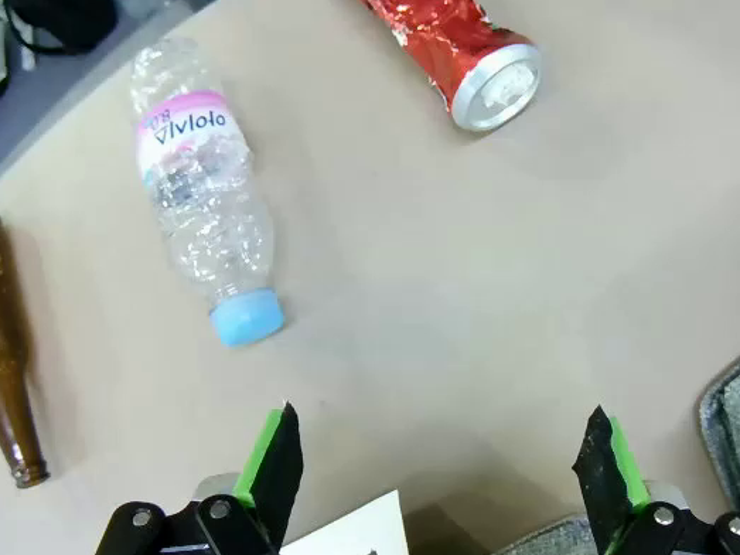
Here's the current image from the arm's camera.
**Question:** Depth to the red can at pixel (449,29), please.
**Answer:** About 19.0 cm.

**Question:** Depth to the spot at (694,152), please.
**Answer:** About 18.5 cm.

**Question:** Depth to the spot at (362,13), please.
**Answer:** About 22.8 cm.

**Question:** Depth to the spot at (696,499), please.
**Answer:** About 16.5 cm.

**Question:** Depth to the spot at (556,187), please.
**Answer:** About 19.3 cm.

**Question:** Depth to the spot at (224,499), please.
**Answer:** About 9.5 cm.

